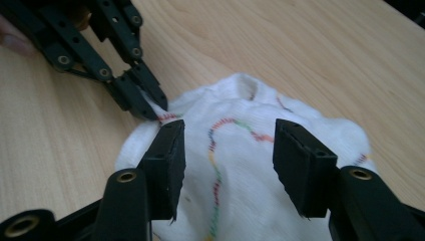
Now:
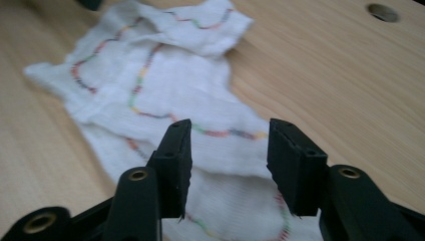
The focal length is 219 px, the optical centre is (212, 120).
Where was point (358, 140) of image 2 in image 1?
out of view
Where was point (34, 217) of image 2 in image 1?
on the gripper
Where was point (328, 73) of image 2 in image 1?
out of view
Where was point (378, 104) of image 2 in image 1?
out of view
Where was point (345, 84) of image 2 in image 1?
out of view
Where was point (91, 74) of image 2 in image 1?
hidden
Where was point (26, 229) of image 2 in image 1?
on the gripper
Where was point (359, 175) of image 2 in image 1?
on the gripper
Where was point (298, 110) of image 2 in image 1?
out of view
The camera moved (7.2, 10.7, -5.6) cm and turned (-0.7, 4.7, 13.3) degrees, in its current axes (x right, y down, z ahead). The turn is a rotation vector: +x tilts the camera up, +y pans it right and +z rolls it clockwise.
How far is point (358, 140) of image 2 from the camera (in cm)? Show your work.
Match in image 1: out of view, so can't triangulate
Depth by eye: about 19.9 cm
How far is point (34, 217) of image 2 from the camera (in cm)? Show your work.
Match in image 1: it moves with the camera, so can't triangulate
Depth by eye: about 5.4 cm
